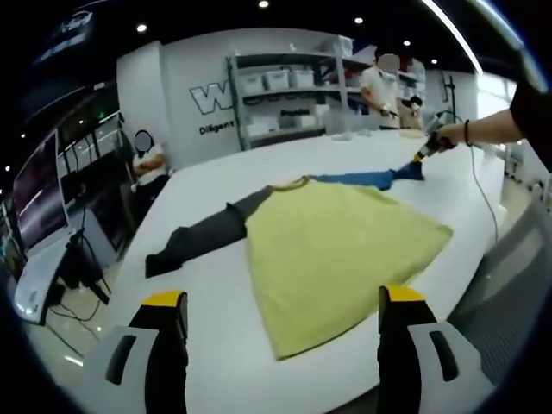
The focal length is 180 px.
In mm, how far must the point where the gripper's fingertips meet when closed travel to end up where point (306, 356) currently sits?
117

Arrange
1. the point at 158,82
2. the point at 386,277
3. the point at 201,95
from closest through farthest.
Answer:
the point at 386,277, the point at 158,82, the point at 201,95

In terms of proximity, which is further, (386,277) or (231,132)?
(231,132)

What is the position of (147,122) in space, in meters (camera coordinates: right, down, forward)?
(-1.705, -1.084, 1.735)

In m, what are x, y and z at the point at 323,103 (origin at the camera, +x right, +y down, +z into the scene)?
(0.780, -1.806, 2.800)

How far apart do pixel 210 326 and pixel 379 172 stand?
578 millimetres

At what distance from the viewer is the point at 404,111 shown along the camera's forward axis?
4.458ft

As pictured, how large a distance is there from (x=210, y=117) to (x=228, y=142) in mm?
483

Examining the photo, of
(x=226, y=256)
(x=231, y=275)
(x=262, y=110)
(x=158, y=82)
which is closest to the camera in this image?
(x=231, y=275)

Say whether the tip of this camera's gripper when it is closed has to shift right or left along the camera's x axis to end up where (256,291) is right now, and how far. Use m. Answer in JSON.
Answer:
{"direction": "left", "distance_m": 0.030}

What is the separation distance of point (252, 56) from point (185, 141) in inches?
58.89

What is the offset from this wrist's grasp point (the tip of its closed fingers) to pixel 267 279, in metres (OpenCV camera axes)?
(-0.014, 0.056, 0.126)

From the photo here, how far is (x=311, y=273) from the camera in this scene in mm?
247

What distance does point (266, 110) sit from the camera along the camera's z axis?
256.3 cm

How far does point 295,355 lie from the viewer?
149mm

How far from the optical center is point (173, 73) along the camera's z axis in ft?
5.859

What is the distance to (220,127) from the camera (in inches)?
95.25

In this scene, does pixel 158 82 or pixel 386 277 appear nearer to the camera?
pixel 386 277

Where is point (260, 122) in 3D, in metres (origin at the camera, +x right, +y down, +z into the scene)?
(-0.255, -1.096, 2.219)

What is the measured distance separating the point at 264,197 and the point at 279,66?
9.382ft

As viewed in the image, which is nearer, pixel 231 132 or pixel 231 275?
pixel 231 275

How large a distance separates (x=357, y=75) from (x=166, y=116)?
11.058ft

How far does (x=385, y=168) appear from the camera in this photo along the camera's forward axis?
0.567 m

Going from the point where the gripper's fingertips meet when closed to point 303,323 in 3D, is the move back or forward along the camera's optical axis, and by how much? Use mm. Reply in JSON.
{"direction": "forward", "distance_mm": 57}

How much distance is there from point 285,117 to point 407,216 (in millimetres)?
2800

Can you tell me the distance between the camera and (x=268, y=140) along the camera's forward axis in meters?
2.563

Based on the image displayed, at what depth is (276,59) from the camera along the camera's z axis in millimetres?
2006
